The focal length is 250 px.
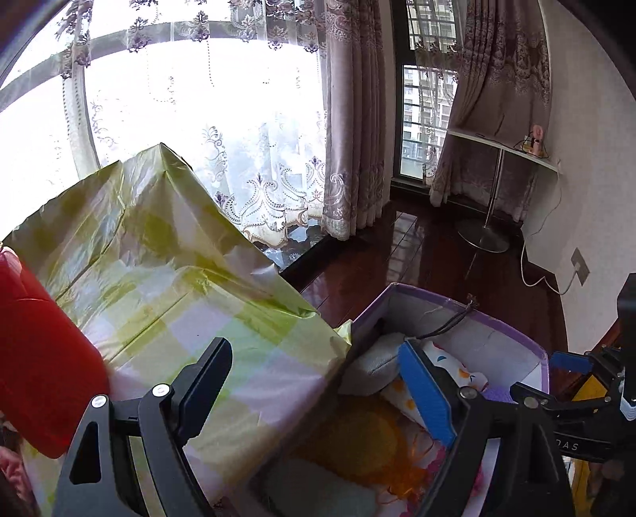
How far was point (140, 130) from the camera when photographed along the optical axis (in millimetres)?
458

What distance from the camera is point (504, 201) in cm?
138.6

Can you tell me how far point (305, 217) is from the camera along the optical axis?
4.171ft

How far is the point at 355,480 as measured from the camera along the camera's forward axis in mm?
197

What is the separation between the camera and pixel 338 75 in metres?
0.755

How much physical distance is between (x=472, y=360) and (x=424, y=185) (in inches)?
71.69

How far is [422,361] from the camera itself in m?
0.089

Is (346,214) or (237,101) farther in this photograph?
(346,214)

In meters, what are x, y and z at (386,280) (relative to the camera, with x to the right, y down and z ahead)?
(0.356, 0.027, 1.161)

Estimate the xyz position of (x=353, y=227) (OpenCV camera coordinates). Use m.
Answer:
(0.215, -0.248, 1.273)

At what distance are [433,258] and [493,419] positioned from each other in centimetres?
138.4

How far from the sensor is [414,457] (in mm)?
205

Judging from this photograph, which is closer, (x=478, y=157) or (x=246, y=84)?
(x=246, y=84)

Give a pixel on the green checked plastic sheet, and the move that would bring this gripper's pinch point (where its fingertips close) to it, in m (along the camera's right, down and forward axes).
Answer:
(159, 258), offset (-0.222, -0.058, 0.173)

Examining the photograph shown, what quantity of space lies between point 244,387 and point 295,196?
42.44 inches

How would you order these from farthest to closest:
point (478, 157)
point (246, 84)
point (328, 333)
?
point (478, 157) > point (246, 84) > point (328, 333)

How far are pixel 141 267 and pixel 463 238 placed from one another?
1687 millimetres

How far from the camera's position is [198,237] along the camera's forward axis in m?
0.256
